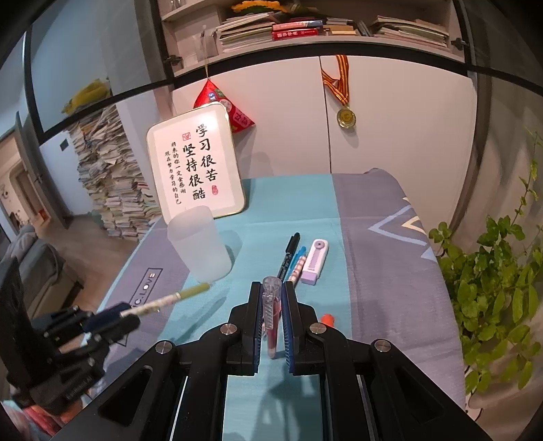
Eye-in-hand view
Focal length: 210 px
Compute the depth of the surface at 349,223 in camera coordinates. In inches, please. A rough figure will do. 14 in
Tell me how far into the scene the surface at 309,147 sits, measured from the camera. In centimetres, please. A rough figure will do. 66 cm
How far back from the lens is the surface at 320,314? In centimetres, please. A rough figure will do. 24 cm
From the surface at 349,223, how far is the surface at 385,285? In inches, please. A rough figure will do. 5 in
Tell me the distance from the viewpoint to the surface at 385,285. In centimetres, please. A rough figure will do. 25 cm
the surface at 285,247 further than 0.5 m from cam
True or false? false
